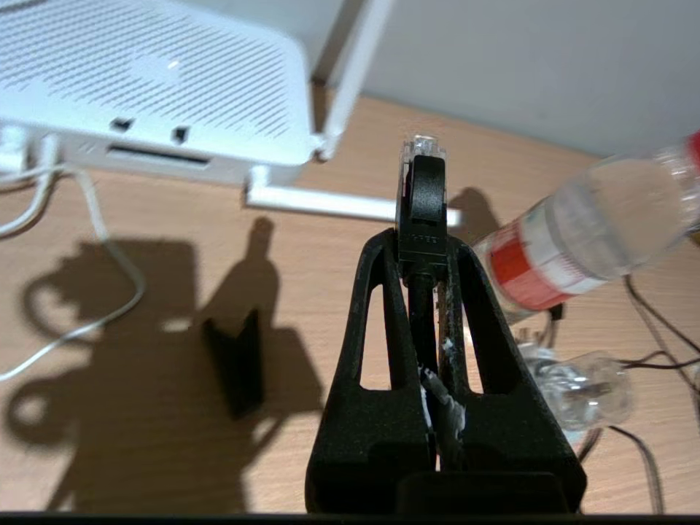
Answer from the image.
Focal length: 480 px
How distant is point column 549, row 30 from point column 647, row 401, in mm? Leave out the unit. 335
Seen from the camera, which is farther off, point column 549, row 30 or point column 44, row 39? point column 549, row 30
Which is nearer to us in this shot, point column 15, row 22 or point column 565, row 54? point column 15, row 22
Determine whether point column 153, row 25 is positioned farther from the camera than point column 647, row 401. Nope.
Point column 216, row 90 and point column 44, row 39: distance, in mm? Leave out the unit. 104
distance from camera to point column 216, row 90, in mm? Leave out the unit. 331
